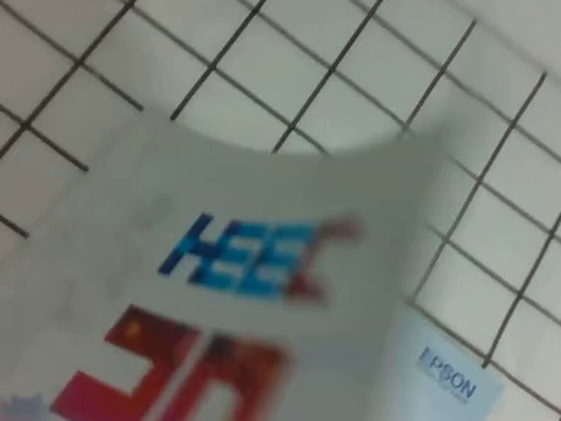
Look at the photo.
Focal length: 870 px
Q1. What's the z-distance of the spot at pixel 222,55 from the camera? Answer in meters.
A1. 0.432 m

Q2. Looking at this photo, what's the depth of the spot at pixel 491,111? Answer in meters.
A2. 0.467 m

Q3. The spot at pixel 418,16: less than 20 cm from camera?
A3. No

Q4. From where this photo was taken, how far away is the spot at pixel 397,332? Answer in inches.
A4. 16.0 in

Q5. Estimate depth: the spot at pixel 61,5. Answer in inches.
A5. 16.3 in

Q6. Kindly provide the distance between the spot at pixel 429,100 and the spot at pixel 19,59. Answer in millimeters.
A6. 203 mm

